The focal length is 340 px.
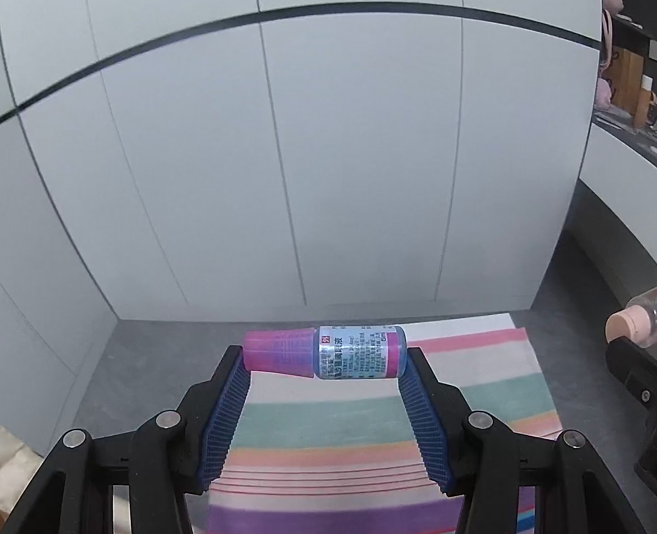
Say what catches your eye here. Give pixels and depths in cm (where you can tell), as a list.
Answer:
- clear bottle (650,318)
- striped cloth (356,447): 47.2 cm
- blue-and-white label (324,352): 11.8 cm

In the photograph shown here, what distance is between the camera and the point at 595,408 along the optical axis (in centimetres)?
81.8

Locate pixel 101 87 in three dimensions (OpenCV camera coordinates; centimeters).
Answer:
(-62.1, -49.8, 67.3)

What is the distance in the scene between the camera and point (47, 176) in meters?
0.843

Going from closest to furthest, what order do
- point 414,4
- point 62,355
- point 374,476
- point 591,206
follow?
point 374,476, point 414,4, point 62,355, point 591,206

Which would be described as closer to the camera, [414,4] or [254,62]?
[414,4]

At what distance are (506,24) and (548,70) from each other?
16.8 centimetres

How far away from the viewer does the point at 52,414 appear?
0.817m

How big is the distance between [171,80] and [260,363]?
844mm

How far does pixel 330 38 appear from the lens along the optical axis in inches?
24.90

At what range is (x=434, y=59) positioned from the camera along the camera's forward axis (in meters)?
0.651

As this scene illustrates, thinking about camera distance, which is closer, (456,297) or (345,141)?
(345,141)

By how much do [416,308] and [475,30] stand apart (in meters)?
0.926

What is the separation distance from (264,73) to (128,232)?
0.705 metres

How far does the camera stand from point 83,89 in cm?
66.8

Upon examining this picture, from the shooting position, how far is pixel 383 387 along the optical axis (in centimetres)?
55.2

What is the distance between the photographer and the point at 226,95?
2.370 ft

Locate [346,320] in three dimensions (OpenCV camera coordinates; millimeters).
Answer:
(69, 200, 1245)
